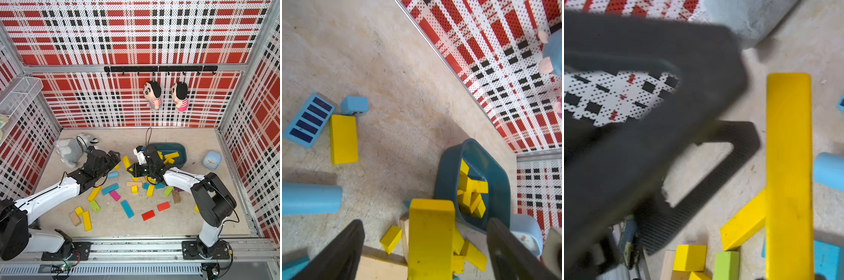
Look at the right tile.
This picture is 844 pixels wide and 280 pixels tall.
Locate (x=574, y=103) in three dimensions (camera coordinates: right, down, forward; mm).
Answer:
(-218, -59, 563)

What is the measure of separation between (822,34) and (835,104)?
10.2 cm

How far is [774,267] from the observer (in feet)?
0.236

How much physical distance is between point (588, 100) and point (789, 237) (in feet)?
1.810

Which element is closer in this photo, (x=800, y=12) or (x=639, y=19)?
(x=639, y=19)

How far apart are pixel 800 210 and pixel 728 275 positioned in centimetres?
24.8

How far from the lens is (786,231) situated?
0.073m

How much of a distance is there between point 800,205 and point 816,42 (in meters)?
0.293

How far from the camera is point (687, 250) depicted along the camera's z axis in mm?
350

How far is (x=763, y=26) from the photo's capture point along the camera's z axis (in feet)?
1.187

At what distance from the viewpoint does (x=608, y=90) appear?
57.3 centimetres

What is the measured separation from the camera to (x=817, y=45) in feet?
0.992

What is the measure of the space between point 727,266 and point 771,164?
25.2 cm

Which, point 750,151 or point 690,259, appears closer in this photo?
point 750,151

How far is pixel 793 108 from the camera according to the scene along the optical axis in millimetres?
79

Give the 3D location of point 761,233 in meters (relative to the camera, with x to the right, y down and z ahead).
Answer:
(0.066, 0.101, 0.284)

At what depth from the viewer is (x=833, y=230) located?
20.9 cm

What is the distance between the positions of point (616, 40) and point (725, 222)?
31.3cm

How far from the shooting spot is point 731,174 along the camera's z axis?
0.138 metres

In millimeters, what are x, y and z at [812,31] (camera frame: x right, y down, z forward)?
(142, -136, 319)

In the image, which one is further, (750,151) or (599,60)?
(750,151)

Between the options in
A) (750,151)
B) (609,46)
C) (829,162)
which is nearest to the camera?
(609,46)

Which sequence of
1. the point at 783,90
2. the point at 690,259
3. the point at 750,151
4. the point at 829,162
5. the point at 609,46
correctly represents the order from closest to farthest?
1. the point at 609,46
2. the point at 783,90
3. the point at 750,151
4. the point at 829,162
5. the point at 690,259
